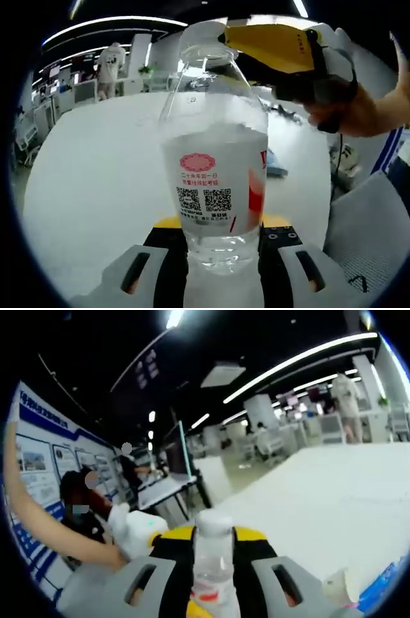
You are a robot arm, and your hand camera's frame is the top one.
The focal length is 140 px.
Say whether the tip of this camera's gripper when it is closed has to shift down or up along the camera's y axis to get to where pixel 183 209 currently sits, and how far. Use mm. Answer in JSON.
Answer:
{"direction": "up", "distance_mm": 23}

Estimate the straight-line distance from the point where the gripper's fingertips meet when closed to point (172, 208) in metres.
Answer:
0.094

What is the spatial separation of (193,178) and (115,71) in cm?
281.6

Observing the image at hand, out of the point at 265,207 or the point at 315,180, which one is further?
the point at 315,180

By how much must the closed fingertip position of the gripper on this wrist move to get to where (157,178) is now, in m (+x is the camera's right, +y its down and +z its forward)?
(-0.107, -0.013, 0.103)

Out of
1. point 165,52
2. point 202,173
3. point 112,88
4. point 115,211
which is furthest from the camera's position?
point 165,52

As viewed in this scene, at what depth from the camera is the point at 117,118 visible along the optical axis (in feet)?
1.329

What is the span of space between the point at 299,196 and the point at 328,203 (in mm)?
105

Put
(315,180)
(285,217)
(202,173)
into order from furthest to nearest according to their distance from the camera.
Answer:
(315,180), (285,217), (202,173)

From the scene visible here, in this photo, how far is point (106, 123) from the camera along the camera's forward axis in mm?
359

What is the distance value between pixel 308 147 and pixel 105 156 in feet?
2.464

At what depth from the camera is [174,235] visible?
74mm

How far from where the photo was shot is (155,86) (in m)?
2.664

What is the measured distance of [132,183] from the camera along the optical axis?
203mm

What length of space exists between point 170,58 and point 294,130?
481.3 cm

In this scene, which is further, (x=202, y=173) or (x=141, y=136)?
(x=141, y=136)

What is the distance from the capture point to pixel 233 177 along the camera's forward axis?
0.197 ft

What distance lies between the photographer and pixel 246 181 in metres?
0.063

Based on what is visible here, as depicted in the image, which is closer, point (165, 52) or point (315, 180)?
point (315, 180)

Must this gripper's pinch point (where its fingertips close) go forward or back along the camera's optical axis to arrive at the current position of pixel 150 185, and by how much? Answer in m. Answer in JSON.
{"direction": "forward", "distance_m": 0.087}

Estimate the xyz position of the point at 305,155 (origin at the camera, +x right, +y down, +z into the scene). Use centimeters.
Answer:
(34.3, -1.0, 45.3)

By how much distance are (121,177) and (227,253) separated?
229 millimetres

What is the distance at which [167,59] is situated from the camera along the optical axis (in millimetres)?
3621

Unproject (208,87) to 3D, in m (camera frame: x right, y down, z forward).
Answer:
(-0.004, -0.033, 0.057)

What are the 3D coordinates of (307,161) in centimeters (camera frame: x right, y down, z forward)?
(31.9, 1.1, 41.2)

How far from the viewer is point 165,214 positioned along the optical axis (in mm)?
174
